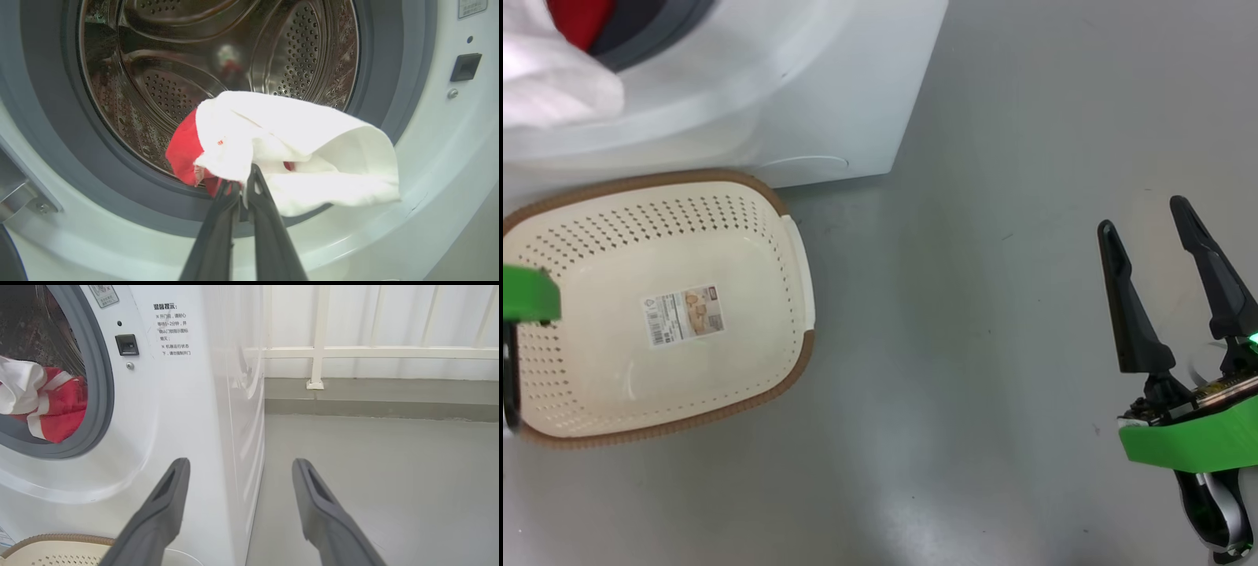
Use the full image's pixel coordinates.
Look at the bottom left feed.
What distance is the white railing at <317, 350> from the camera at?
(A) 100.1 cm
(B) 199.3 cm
(A)
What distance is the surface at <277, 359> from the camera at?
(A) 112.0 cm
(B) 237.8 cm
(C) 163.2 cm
(A)
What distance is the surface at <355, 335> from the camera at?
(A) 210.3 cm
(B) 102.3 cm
(B)
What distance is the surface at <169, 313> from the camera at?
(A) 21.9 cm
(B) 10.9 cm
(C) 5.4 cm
(A)
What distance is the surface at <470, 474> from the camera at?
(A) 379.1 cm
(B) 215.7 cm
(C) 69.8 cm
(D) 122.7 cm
(C)
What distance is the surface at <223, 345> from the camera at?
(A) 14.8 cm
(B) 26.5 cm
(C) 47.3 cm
(B)
